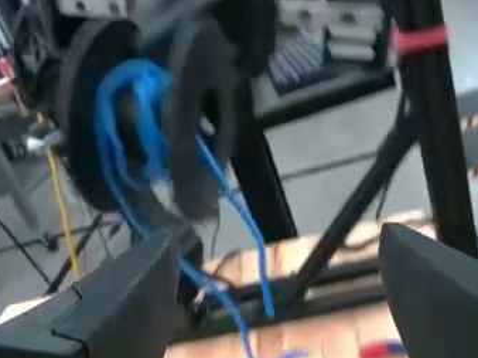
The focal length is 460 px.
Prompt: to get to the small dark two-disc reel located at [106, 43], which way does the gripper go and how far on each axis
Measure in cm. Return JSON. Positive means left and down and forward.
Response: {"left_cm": 5.4, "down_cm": -4.3, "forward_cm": 5.4}

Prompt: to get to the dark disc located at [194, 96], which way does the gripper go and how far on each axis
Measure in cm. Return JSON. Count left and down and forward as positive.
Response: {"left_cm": 2.7, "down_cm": -2.4, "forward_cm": 6.1}

